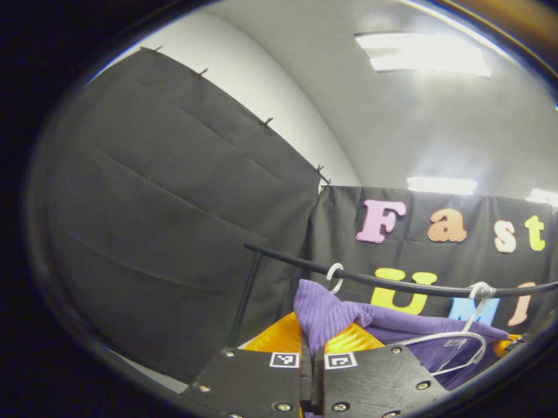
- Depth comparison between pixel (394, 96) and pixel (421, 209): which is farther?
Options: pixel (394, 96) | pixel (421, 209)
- pixel (394, 96)
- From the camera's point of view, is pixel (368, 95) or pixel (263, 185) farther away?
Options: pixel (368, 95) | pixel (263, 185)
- pixel (368, 95)
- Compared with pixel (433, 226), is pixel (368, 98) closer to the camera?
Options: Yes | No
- No
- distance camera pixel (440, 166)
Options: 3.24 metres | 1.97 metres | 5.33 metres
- 1.97 metres
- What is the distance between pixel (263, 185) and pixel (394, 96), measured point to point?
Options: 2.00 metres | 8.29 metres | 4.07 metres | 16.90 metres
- 2.00 metres
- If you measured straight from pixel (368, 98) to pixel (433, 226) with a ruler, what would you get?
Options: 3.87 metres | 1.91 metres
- 1.91 metres
